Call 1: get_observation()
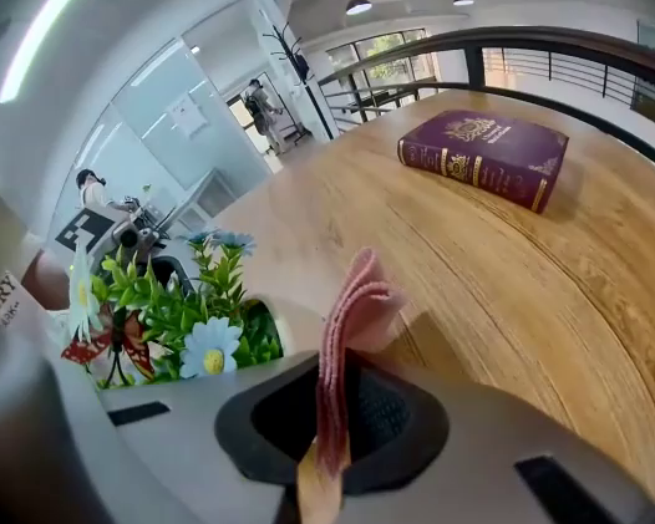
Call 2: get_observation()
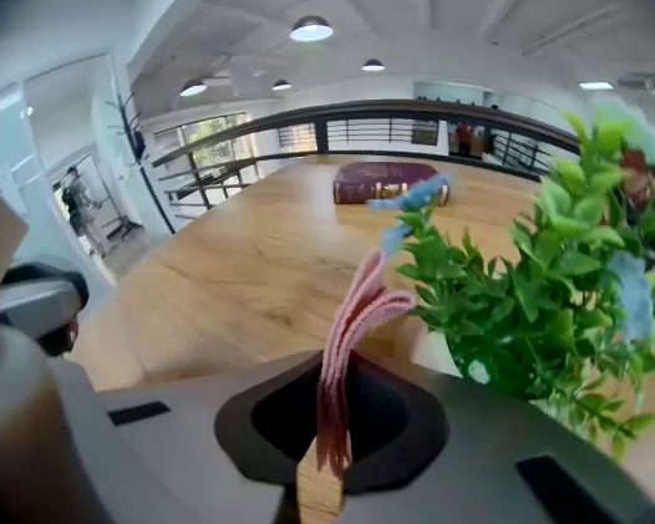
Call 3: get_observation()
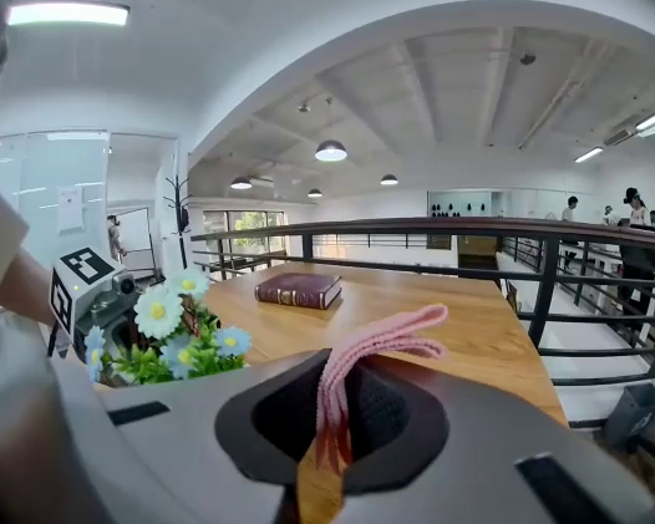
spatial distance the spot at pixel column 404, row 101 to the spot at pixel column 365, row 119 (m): 0.886
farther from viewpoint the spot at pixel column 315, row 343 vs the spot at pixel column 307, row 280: spot at pixel column 307, row 280
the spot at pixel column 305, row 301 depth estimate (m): 0.466
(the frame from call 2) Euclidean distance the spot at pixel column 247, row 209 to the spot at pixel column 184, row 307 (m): 0.250
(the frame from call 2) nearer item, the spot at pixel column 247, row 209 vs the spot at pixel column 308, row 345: spot at pixel column 308, row 345
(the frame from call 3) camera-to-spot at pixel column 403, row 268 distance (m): 0.815
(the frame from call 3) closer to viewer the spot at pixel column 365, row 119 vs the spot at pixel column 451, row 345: spot at pixel column 451, row 345
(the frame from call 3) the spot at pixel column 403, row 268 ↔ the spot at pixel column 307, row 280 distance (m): 0.479
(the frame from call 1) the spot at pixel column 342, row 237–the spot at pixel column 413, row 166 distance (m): 0.163
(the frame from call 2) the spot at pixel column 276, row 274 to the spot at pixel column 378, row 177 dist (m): 0.260
